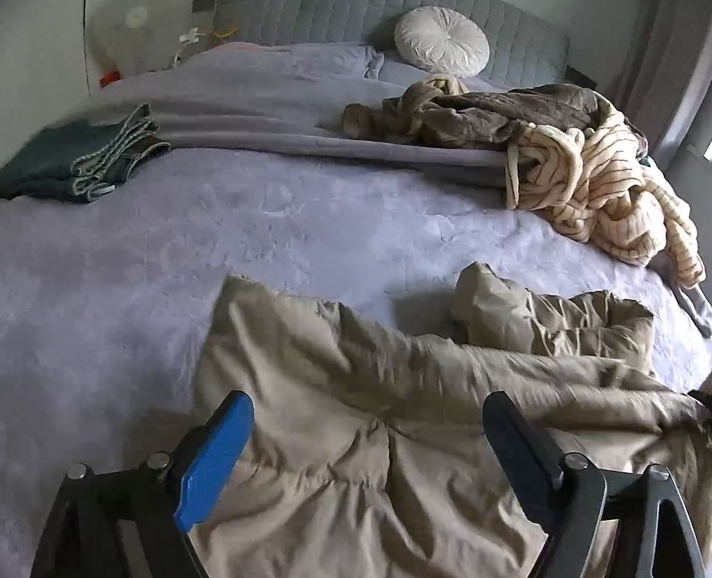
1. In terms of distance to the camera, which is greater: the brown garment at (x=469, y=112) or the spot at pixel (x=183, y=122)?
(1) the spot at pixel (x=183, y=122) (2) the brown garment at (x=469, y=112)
(1)
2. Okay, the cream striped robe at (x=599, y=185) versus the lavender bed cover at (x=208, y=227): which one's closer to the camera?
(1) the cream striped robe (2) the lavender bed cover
(2)
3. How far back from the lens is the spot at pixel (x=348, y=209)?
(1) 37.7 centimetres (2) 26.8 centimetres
(1)
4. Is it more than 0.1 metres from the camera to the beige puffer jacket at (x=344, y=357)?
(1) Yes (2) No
(1)
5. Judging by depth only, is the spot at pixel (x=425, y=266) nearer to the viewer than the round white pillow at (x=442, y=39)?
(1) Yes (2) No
(1)
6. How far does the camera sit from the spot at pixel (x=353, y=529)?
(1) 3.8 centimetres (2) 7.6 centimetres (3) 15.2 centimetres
(3)
